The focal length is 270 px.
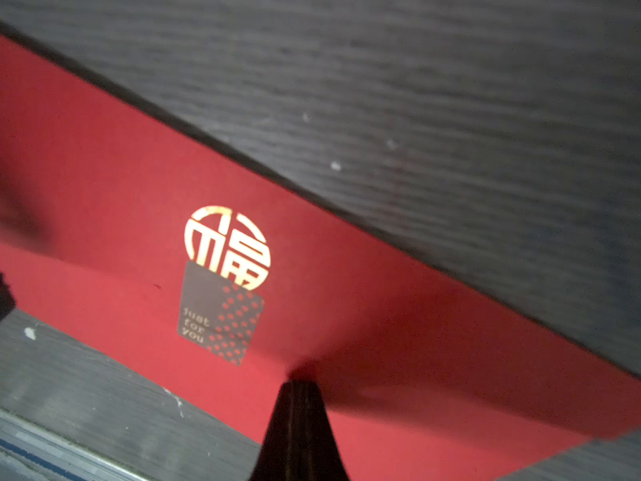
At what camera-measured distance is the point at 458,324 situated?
6.6cm

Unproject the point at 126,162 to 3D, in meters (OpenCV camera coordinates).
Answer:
(-0.048, -0.018, 0.064)

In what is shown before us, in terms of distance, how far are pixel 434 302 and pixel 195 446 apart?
0.504 ft

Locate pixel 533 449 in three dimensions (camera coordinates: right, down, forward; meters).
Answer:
(0.061, 0.056, 0.080)

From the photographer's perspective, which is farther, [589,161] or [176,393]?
[176,393]

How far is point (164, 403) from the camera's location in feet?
0.424

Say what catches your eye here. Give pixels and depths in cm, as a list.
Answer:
- sticker seal (222, 317): 8.4 cm

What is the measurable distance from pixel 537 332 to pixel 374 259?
39 millimetres

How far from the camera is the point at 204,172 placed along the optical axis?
62 mm

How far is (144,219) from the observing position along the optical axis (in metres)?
0.072

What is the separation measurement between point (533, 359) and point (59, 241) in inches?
5.53

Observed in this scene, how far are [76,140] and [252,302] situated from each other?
5.9 centimetres

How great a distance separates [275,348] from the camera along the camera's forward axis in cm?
8.6

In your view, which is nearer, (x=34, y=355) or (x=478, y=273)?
(x=478, y=273)

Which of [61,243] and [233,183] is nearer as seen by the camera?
[233,183]

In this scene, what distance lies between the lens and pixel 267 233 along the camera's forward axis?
0.066 metres

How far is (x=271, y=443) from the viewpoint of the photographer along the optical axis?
68mm

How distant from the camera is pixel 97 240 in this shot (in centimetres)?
8.0
